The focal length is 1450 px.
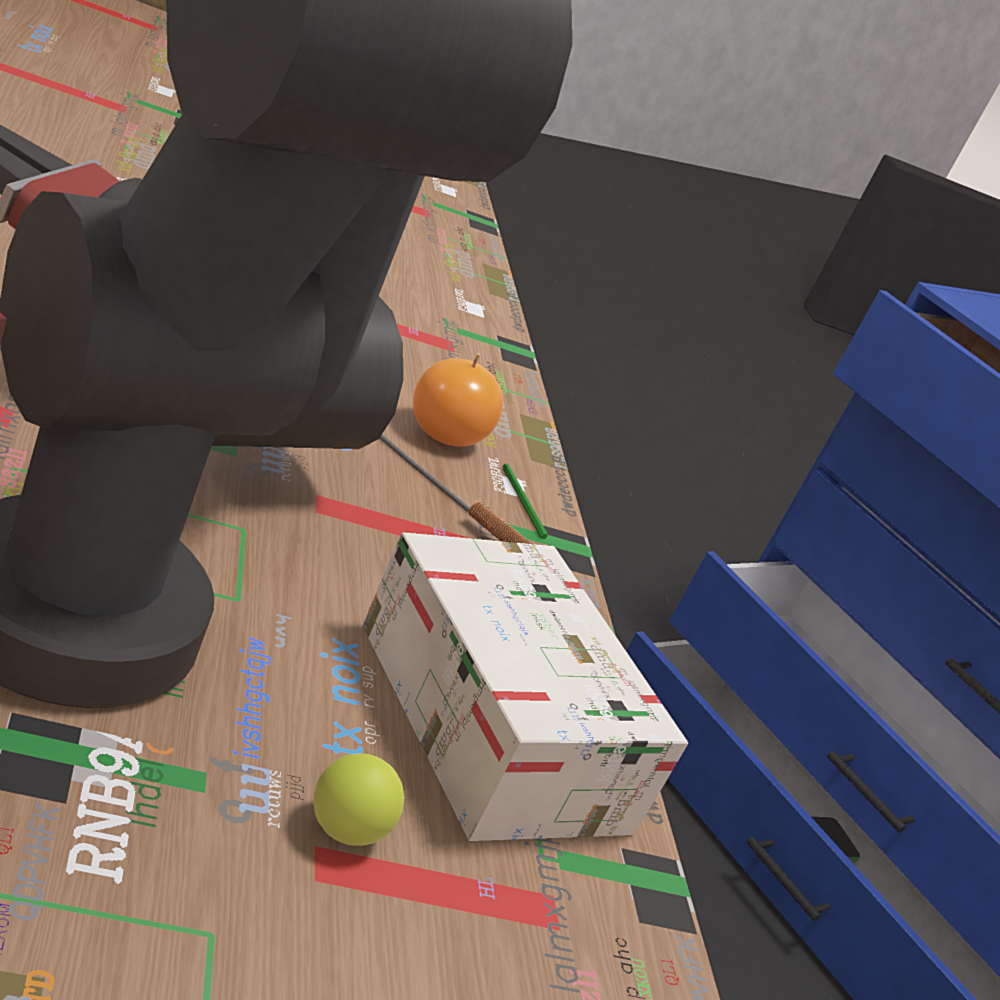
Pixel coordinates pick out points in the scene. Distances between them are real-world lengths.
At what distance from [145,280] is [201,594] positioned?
189 mm

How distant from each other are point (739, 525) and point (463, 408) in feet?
5.54

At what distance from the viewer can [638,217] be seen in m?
4.04

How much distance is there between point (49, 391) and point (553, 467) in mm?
512

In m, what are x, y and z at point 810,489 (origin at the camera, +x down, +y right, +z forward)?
(-0.014, 0.403, 1.889)

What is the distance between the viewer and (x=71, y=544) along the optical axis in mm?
632

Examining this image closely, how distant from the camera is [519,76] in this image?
1.601ft

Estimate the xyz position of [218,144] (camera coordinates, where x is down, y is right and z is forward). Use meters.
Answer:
(-0.125, -0.099, 0.511)

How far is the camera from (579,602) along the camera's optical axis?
0.77 m

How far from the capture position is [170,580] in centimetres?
69.6

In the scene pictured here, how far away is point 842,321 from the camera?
385.5cm

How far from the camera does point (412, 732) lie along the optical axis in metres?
0.73

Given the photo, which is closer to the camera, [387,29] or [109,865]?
[387,29]

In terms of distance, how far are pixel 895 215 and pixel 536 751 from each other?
10.894ft

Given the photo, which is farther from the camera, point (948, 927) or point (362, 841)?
point (948, 927)

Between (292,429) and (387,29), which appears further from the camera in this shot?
(292,429)

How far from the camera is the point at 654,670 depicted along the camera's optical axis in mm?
1863

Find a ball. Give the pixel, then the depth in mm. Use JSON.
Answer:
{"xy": [358, 799], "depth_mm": 622}
